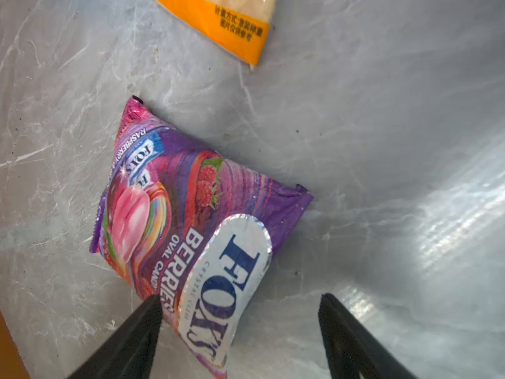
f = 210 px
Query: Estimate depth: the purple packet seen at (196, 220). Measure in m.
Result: About 0.109 m from the camera.
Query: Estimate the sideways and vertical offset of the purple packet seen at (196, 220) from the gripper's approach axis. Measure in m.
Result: Shift 0.022 m left and 0.024 m up.
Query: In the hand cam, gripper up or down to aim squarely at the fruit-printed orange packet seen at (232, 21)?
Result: It's up.
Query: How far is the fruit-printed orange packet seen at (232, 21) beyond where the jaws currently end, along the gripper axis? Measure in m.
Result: Looks like 0.072 m.
